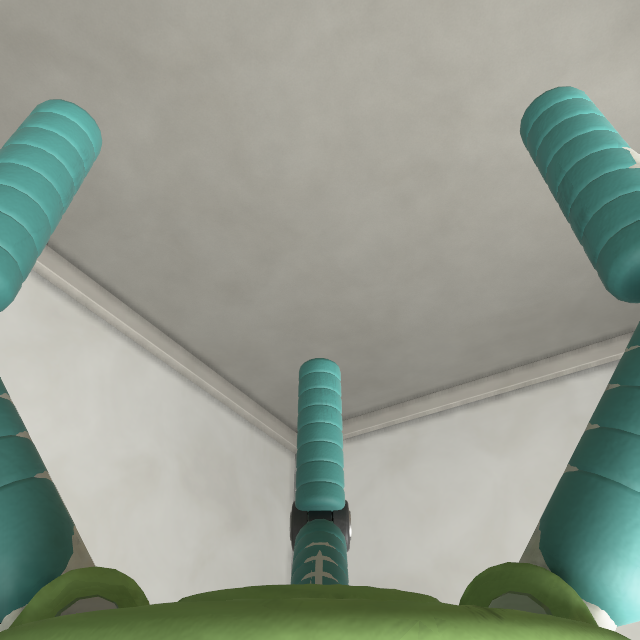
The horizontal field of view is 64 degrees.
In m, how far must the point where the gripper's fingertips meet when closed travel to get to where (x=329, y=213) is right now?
1.611

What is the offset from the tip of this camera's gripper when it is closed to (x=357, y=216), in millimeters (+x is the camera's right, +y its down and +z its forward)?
(128, -326, 1585)

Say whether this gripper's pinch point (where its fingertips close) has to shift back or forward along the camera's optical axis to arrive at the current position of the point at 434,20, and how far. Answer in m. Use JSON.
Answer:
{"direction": "forward", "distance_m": 1.133}

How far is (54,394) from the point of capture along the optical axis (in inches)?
66.20

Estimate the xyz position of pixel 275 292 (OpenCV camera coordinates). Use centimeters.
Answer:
(-17.4, -10.8, 198.9)

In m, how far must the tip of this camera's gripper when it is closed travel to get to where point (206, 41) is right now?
1.387

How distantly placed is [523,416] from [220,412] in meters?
1.382

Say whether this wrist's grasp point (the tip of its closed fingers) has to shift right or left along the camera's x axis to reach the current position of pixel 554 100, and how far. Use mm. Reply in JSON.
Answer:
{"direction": "right", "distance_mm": 46}

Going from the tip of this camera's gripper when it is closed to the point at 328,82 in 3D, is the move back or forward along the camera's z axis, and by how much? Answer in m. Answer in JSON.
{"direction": "forward", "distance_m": 1.248}

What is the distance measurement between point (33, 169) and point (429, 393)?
254.9cm

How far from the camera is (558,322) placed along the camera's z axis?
2126 millimetres

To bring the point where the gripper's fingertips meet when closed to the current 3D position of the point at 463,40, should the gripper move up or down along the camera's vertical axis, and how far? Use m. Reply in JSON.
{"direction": "up", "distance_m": 0.690}

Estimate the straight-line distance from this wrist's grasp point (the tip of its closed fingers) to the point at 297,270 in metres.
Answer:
1.782

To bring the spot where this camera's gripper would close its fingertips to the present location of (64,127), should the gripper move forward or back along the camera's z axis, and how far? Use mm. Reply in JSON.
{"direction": "back", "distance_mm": 32}

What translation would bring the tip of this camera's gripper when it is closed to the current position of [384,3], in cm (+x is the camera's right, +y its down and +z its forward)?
(15.8, -74.5, 110.5)

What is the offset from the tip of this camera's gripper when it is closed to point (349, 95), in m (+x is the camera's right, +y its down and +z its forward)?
(0.083, -0.597, 1.274)

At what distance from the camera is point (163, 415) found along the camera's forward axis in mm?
2074

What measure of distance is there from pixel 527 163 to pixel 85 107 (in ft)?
4.291

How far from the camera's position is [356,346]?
224.7 centimetres

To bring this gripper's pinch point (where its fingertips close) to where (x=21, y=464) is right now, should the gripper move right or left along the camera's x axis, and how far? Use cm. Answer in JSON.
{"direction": "left", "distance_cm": 3.4}
